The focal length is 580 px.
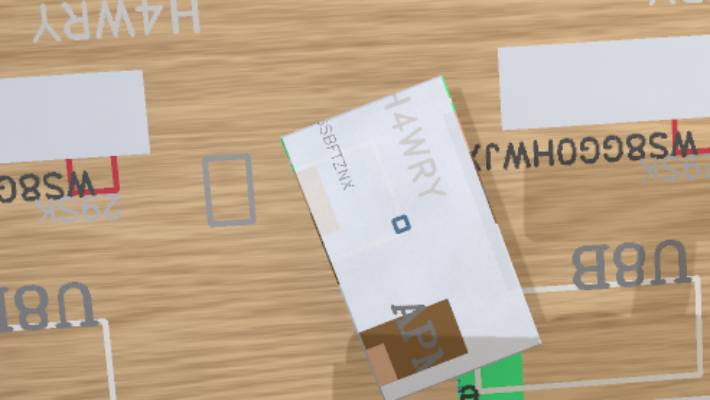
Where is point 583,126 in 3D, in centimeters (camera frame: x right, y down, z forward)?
(10.1, -3.2, 25.2)

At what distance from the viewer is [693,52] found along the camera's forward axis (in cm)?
24.9

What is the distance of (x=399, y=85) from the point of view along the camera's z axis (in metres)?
0.254

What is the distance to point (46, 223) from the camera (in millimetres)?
261

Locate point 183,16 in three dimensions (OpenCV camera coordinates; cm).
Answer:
(-7.2, -7.8, 25.6)

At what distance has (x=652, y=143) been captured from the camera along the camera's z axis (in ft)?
0.824

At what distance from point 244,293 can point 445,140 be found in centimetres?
11.2

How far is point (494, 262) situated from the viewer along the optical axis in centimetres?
21.6

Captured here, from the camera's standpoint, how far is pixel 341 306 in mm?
258

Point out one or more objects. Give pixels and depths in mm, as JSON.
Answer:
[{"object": "box", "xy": [412, 238], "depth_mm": 217}]

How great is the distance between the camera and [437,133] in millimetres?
215

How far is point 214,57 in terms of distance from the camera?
256mm
